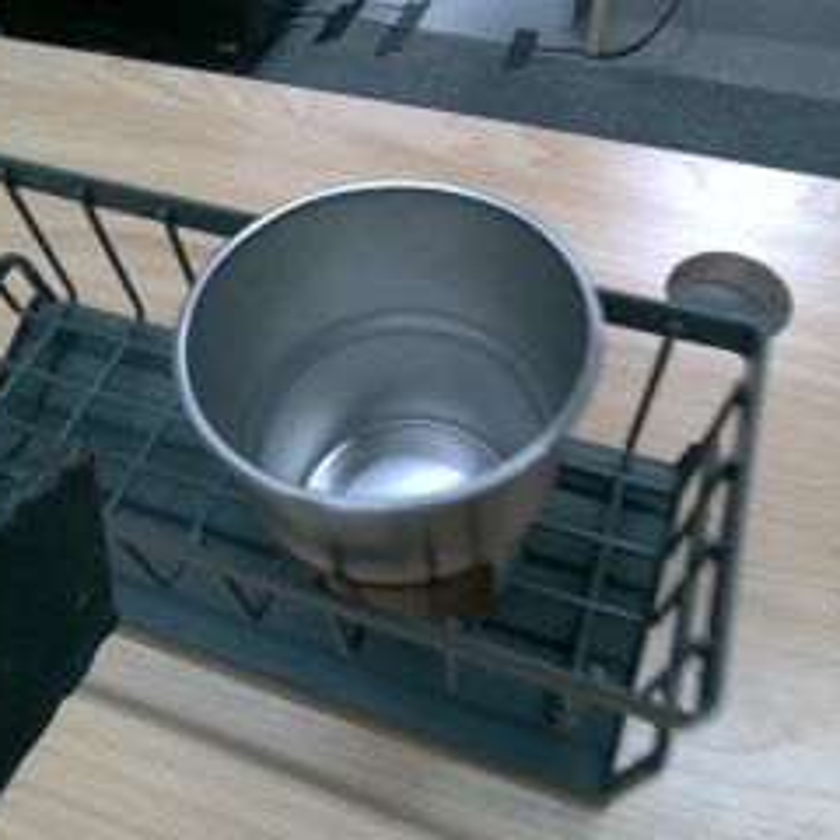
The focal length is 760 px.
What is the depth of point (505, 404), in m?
0.188
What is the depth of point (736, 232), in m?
0.328
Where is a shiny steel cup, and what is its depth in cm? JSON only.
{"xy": [393, 376], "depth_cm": 19.6}
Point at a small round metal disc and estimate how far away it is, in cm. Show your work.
Location: (726, 288)
Edges: (674, 268), (794, 309)
Size in the image = √((794 − 674)² + (309 − 268)²) = 127 px
Physical size ≈ 5.0 cm
Distance from the camera = focal length × physical size ÷ size in the image = 760 × 5.0 ÷ 127 = 29.9 cm
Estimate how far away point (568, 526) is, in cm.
21.5
